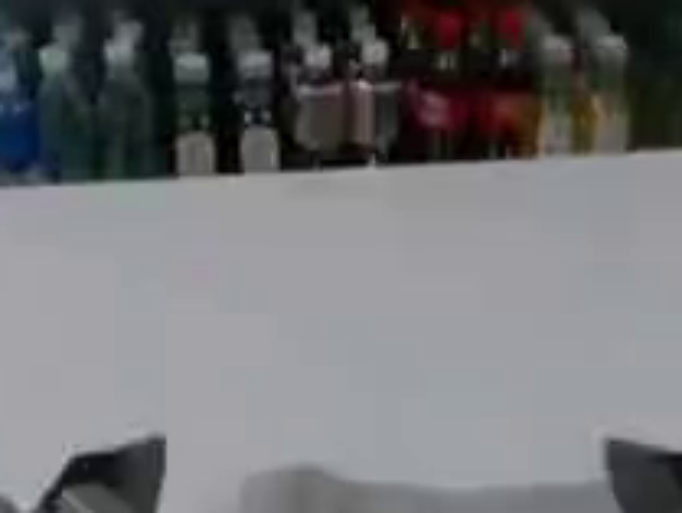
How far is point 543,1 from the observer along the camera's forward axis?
142.5 cm

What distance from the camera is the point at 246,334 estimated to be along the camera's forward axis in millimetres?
374

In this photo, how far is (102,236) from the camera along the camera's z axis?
43.2cm

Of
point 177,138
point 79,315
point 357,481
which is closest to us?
point 357,481

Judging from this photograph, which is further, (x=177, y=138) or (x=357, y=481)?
(x=177, y=138)

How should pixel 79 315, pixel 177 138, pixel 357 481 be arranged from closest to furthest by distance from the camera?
pixel 357 481 → pixel 79 315 → pixel 177 138

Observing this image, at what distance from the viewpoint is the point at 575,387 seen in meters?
0.35

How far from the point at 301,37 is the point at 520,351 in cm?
97.7

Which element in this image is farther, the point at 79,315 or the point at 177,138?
the point at 177,138

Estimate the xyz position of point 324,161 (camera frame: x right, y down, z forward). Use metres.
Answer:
(-0.020, -0.115, 1.297)

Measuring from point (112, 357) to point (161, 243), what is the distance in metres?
0.08

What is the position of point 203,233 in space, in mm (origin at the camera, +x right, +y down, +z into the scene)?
(-55, -10, 435)

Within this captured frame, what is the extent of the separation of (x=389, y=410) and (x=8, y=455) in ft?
0.38

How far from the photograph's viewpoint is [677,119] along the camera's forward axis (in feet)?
4.14

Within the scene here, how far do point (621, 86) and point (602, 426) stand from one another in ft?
3.41

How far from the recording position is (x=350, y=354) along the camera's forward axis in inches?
14.39

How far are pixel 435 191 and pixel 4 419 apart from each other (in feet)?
0.70

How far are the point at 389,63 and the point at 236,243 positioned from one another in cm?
87.1

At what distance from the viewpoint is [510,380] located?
35.4 cm

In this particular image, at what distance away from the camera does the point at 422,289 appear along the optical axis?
0.40 meters

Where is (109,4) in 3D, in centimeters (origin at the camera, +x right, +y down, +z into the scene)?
(-29.4, -31.9, 134.5)

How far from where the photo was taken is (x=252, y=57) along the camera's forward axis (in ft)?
4.07
